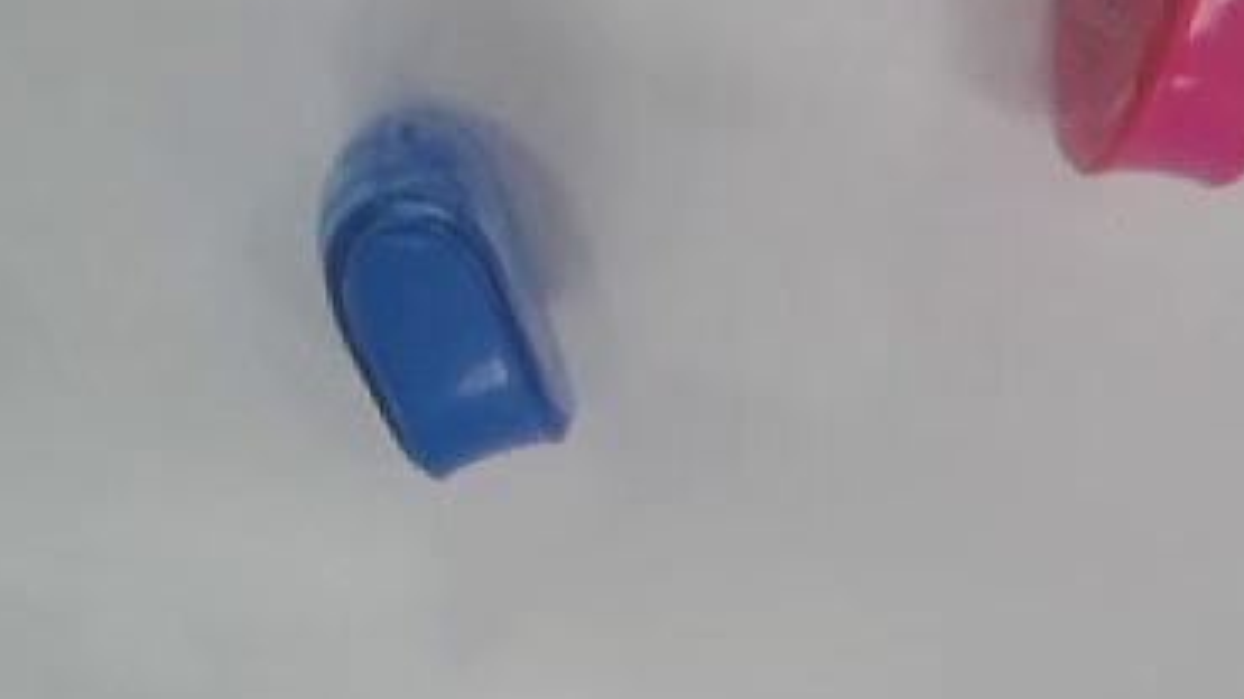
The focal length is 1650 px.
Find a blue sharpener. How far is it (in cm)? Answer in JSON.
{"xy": [445, 324], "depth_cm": 17.4}
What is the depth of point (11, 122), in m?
0.20
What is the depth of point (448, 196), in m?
0.17
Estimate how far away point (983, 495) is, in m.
0.23
